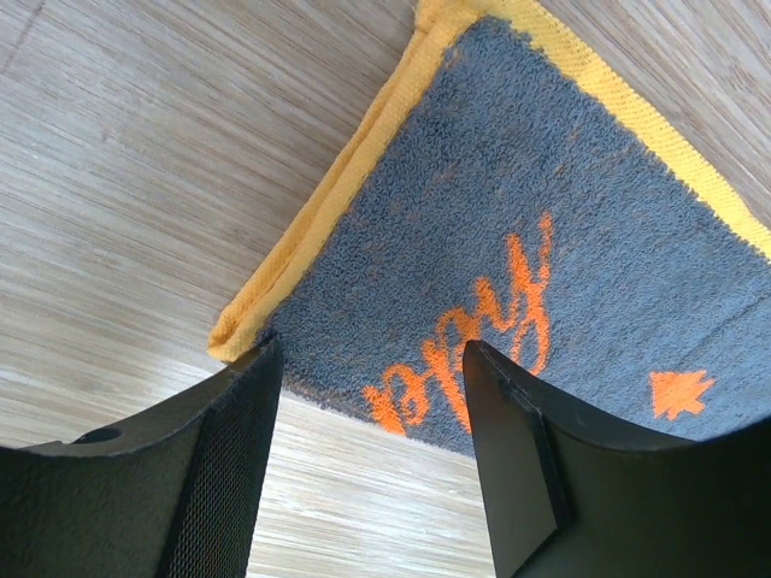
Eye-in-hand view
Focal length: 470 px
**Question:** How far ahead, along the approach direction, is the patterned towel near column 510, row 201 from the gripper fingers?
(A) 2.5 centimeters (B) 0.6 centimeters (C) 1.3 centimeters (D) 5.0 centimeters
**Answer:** (A)

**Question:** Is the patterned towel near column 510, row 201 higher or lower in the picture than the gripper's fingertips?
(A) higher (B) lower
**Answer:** (A)

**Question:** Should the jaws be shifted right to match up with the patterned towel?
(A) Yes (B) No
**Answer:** (A)

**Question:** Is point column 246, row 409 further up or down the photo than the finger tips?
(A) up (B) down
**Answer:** (B)

